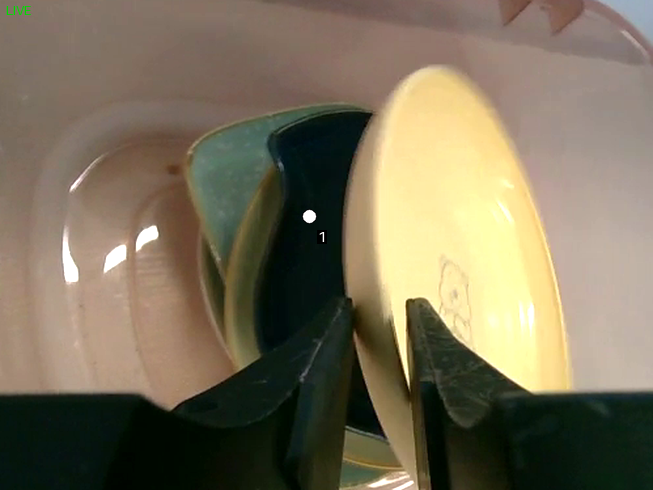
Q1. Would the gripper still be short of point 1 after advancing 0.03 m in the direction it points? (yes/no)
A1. yes

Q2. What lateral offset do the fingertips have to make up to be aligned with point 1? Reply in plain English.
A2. The lateral offset of point 1 from the gripper fingertips is 0.035 m to the left.

